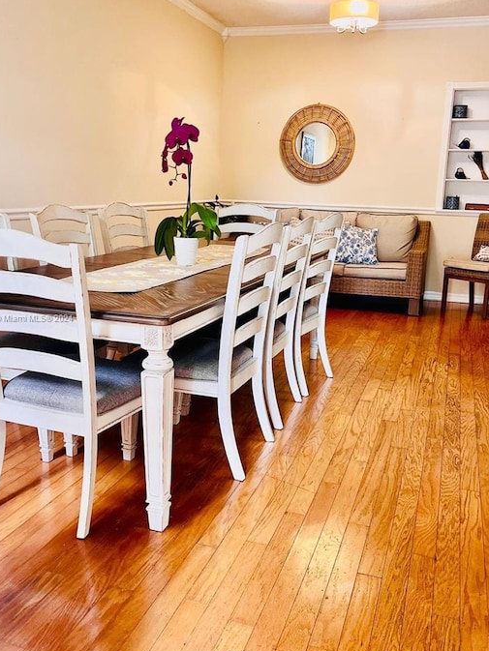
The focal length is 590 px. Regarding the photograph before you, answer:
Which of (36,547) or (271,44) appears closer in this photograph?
(36,547)

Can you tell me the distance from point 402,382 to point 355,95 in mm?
3500

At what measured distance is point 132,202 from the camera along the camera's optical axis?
4.79 meters

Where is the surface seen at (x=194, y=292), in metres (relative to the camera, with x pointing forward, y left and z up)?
(2.26, 0.19, 0.13)

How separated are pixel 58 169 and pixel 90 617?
9.81 ft

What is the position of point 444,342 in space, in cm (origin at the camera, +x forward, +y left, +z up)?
(445, -153, -13)

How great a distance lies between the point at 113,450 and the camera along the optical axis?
2589mm

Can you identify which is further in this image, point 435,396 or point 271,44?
point 271,44

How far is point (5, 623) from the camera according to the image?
157 centimetres

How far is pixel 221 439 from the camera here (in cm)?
275

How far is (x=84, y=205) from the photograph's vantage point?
4147 mm

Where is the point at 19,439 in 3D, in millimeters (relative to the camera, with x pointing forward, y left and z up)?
(2672, 1011, -514)

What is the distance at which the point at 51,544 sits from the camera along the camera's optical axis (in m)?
1.91

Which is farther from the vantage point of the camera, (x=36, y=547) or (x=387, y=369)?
(x=387, y=369)

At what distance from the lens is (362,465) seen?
2.51 metres

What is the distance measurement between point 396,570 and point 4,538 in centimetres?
126

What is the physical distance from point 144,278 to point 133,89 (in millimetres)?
2679

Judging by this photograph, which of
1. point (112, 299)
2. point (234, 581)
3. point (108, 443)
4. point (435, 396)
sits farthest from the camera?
point (435, 396)

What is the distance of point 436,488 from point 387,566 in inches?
22.8

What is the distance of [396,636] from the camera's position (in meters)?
1.56

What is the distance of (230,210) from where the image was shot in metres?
3.92

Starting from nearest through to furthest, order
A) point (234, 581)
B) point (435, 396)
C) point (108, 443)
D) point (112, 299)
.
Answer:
point (234, 581) → point (112, 299) → point (108, 443) → point (435, 396)

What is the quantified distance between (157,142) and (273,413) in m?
3.08
